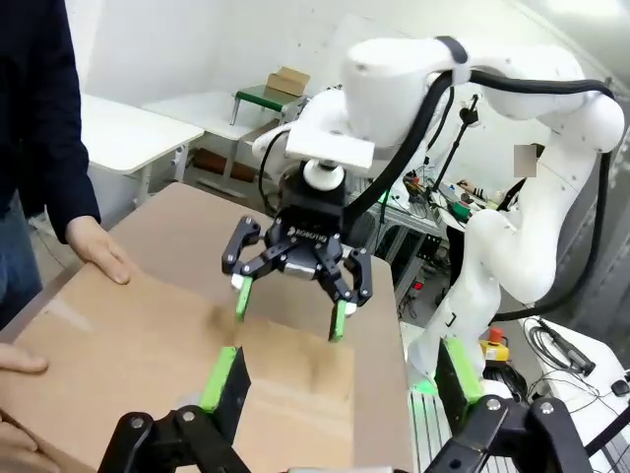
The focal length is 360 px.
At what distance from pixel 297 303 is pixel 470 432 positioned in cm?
56.9

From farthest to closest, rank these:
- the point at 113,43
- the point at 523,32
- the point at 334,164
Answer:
the point at 523,32 > the point at 113,43 > the point at 334,164

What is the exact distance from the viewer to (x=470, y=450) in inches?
2.80

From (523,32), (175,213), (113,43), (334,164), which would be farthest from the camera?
(523,32)

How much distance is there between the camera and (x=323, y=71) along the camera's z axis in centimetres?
284.3

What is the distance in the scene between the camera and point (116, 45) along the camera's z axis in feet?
4.653

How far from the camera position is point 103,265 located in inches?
15.47

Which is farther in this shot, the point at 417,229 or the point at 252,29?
the point at 252,29

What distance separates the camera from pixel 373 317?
69.3 centimetres

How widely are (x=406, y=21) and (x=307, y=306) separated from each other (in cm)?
285.3

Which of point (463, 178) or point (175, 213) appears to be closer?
point (175, 213)

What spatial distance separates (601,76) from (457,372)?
3.821m

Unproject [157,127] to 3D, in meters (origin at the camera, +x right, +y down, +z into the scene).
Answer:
(-0.505, -0.365, 1.028)

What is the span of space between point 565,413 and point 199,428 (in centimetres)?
10.5

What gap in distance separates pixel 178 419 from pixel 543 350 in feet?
3.876

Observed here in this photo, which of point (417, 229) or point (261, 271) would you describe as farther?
point (417, 229)

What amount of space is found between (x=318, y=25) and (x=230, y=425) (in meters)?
3.171

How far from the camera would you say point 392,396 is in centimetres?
53.6

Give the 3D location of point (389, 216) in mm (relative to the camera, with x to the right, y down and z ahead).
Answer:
(366, -126, 1729)

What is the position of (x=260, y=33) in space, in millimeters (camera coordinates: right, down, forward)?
(-474, -1803, 2720)

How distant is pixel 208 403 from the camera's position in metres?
0.102

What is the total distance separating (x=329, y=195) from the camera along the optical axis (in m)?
0.345

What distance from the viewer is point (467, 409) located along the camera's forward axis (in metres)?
0.095
